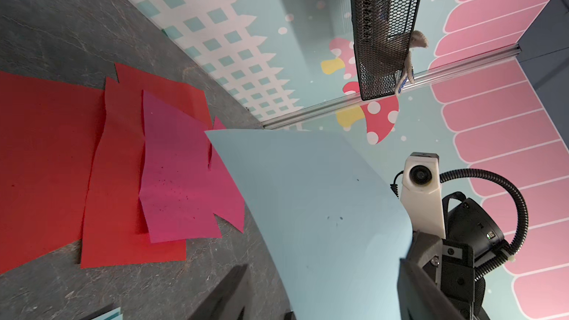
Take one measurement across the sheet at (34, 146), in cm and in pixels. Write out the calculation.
Physical size ≈ 15.1 cm
Edges: (34, 78), (34, 258)
Size in pixels = 258 − 78 = 180 px
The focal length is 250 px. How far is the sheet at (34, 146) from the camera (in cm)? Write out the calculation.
Depth = focal length × physical size / size in pixels = 250 × 15.1 / 180 = 21.0 cm
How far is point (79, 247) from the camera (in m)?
0.23
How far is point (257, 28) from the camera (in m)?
0.54
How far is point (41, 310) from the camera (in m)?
0.20
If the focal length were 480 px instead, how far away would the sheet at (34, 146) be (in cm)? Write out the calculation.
Depth = focal length × physical size / size in pixels = 480 × 15.1 / 180 = 40.3 cm
